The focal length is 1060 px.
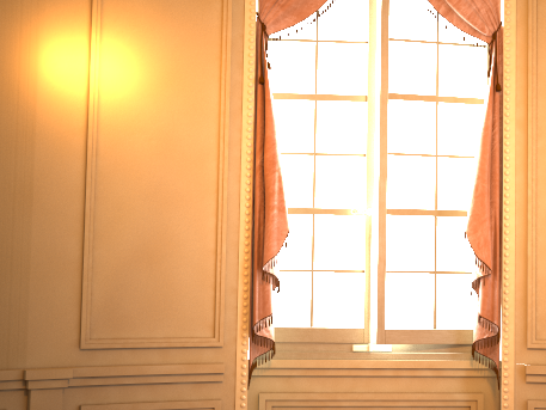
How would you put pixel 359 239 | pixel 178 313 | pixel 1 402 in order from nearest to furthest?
pixel 1 402 < pixel 178 313 < pixel 359 239

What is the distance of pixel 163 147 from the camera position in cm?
539

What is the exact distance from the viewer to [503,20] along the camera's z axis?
552 cm

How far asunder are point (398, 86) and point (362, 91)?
21 cm

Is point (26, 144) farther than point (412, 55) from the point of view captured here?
No

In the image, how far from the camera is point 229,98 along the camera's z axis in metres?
5.49

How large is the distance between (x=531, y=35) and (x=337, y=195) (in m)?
1.34

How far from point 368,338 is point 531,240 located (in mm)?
1019

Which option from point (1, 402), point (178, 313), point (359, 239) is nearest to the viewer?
point (1, 402)

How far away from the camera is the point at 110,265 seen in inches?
207

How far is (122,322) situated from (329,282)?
1124 mm

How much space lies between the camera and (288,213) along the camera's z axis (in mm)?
5729

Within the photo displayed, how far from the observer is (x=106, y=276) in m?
5.26

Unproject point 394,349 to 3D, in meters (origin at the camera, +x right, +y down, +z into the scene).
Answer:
(0.66, 0.78, 5.67)

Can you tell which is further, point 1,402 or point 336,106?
point 336,106

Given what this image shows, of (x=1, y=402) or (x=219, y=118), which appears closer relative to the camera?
(x=1, y=402)

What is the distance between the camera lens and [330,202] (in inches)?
226

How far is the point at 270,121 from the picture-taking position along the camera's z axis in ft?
17.7

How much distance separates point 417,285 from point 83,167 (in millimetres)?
1824

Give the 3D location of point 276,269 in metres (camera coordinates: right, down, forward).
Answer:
(0.02, 0.33, 5.44)

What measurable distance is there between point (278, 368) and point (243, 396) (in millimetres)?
330

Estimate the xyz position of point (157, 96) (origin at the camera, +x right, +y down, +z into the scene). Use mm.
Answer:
(-571, -543, 5392)

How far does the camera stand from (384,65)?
5649mm
